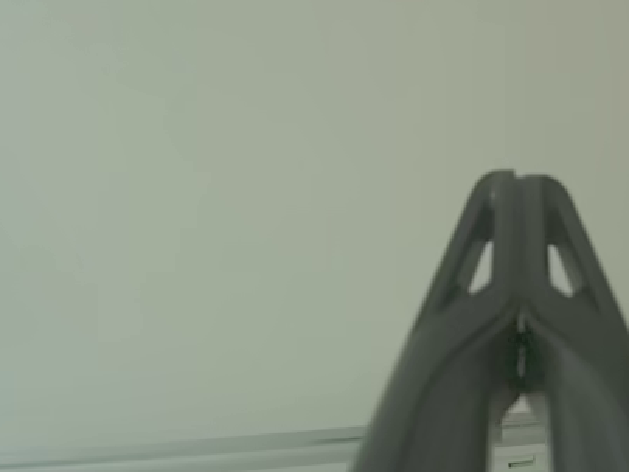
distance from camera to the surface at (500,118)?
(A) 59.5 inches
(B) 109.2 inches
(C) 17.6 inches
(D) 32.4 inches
D
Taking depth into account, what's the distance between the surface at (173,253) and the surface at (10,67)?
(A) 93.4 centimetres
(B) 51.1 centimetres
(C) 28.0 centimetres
C
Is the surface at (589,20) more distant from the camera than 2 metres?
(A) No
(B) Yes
A
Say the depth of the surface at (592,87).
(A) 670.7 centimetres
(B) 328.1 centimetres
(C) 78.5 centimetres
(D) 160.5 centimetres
C
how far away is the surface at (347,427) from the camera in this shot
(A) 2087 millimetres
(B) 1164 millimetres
B
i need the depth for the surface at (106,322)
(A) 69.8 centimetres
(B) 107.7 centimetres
B
